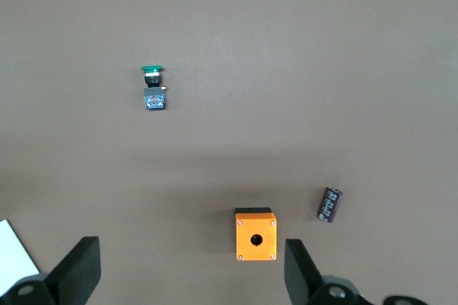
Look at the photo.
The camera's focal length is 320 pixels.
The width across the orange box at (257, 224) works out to 7.1 cm.
